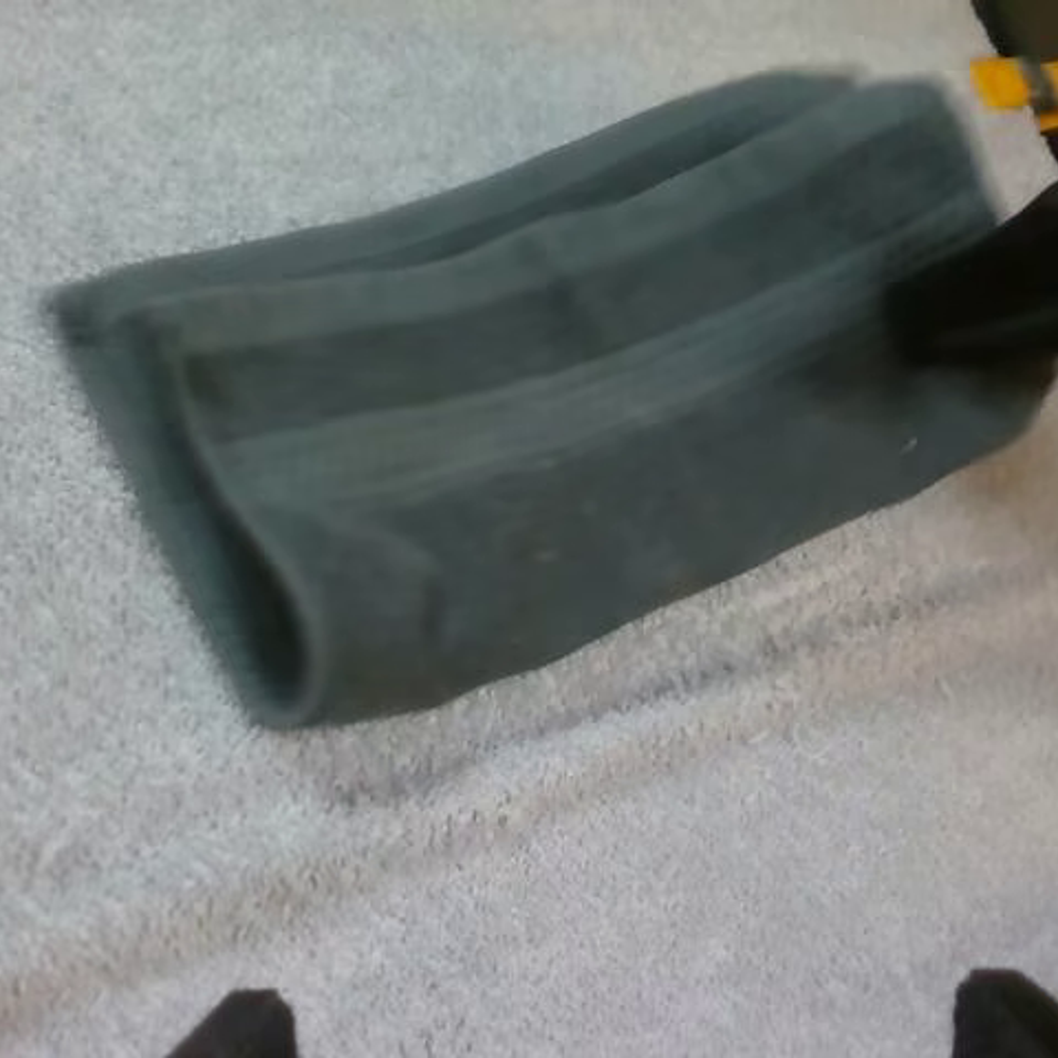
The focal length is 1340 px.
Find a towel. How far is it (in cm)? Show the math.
Position in the image: (549, 463)
Edges: (493, 174), (654, 608)
Size in the image = √((654 − 493)² + (608 − 174)²) = 463 px
Physical size ≈ 12.9 cm
Distance = focal length × physical size / size in the image = 1340 × 12.9 / 463 = 37.3 cm
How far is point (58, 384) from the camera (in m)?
0.288
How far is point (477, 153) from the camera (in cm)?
37.5
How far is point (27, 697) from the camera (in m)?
0.264
